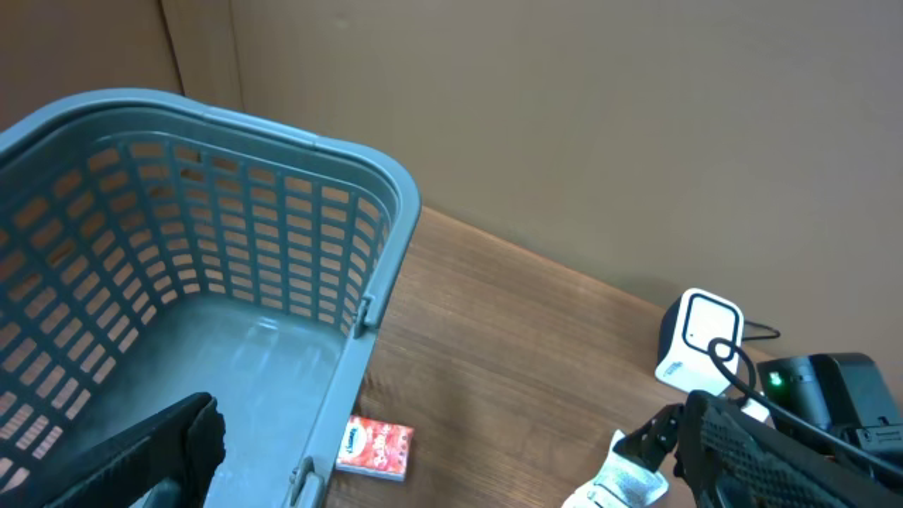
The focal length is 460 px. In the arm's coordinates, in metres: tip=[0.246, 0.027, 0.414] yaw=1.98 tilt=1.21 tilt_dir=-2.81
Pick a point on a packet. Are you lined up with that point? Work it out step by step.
Packet: pixel (620, 486)
Going straight down, the gripper lands: below the picture
Gap right in the picture ≈ 0.226 m
Gap up in the picture ≈ 0.093 m
Picture right, in the arm's axes = (cos(yaw), sin(yaw)) = (cos(1.98), sin(1.98)) = (-0.398, 0.917)
Picture up, in the arm's axes = (-sin(yaw), cos(yaw)) = (-0.917, -0.398)
Move = gap right · picture right + gap up · picture up = 0.226 · (-0.398, 0.917) + 0.093 · (-0.917, -0.398) = (-0.175, 0.170) m
New position = tip + move = (0.246, 0.027) + (-0.175, 0.170) = (0.071, 0.197) m
Distance to move = √((-0.175)² + 0.170²) = 0.244 m
Lined up (within 0.02 m)? 0.244 ≥ 0.02, so no
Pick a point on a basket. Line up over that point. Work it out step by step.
Basket: pixel (282, 184)
Going straight down, the gripper lands: below the picture
Gap right in the picture ≈ -0.119 m
Gap up in the picture ≈ 0.287 m
Picture right, in the arm's axes = (cos(yaw), sin(yaw)) = (cos(1.98), sin(1.98)) = (-0.398, 0.917)
Picture up, in the arm's axes = (-sin(yaw), cos(yaw)) = (-0.917, -0.398)
Move = gap right · picture right + gap up · picture up = -0.119 · (-0.398, 0.917) + 0.287 · (-0.917, -0.398) = (-0.216, -0.223) m
New position = tip + move = (0.246, 0.027) + (-0.216, -0.223) = (0.030, -0.196) m
Distance to move = √((-0.216)² + (-0.223)²) = 0.310 m
Lined up already (within 0.02 m)? 0.310 ≥ 0.02, so no
